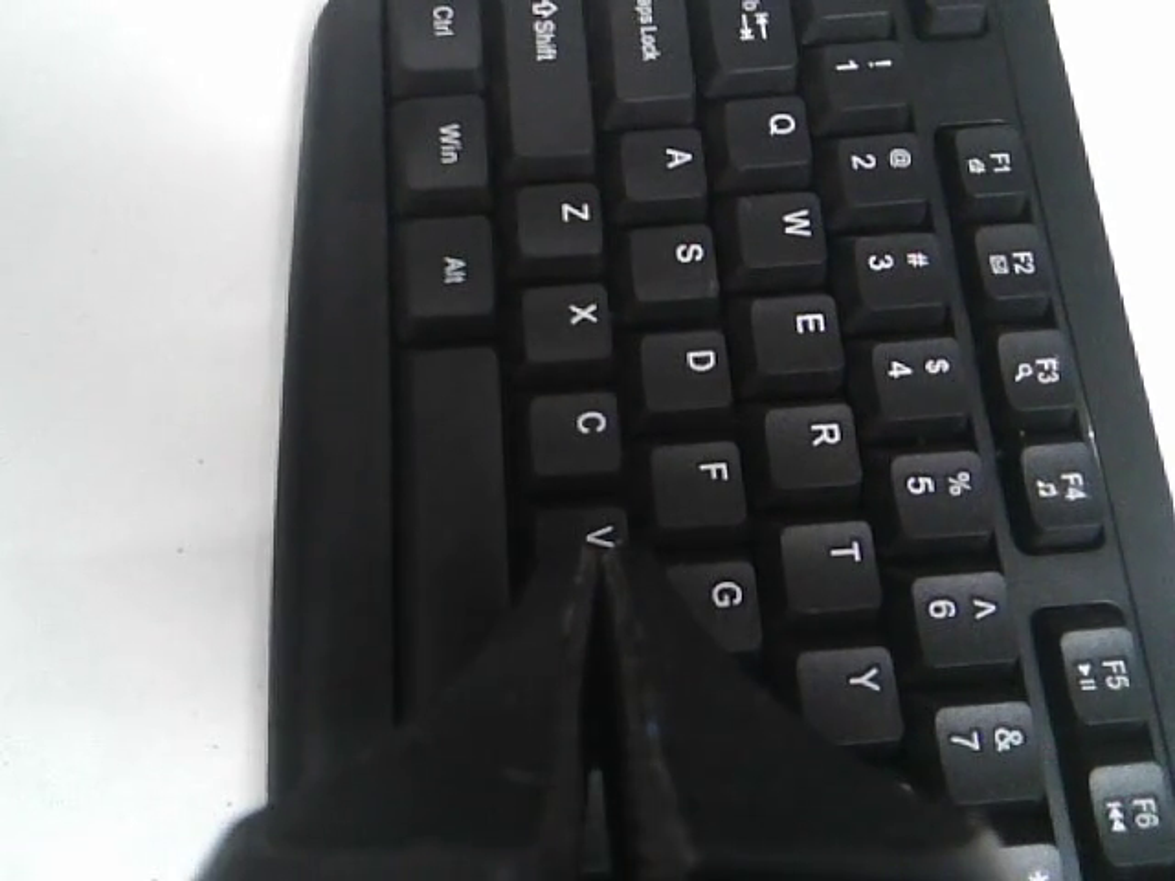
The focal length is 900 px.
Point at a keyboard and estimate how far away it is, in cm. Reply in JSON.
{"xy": [731, 285], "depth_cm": 15.5}
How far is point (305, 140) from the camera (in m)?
0.17
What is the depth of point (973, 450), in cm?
14.8
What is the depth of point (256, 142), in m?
0.18
